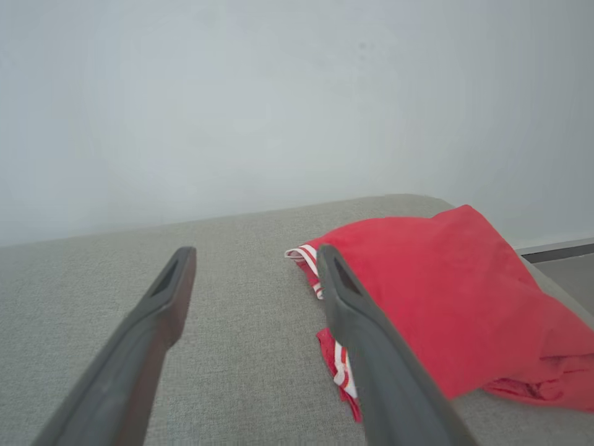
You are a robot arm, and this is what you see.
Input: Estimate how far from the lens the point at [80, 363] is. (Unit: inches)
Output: 9.0 inches
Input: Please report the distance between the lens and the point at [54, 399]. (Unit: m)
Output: 0.203 metres
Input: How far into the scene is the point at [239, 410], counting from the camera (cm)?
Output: 20.5 centimetres
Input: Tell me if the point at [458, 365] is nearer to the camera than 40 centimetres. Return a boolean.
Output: true
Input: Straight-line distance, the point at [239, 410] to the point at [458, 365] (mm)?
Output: 154 millimetres
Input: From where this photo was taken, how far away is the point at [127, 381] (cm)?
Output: 5.8 centimetres
